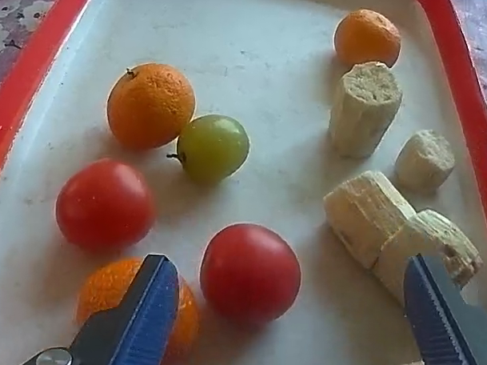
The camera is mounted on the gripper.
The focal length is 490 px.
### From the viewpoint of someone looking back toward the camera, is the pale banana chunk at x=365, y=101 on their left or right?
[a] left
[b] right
[a]

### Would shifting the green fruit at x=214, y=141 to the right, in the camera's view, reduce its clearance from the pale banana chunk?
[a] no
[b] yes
[b]

